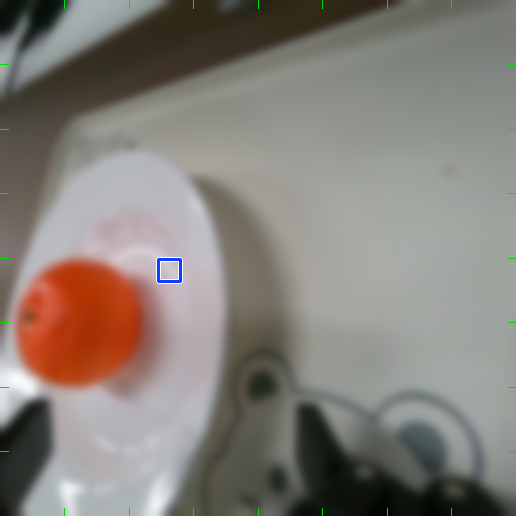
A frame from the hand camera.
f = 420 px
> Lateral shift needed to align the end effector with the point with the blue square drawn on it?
Lining my fingers up with the point with the blue square drawn on it takes a sideways move of 0.9 cm to the left.
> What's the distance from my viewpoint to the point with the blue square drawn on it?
Relative to the camera, the point with the blue square drawn on it sits at a depth of 24.2 cm.
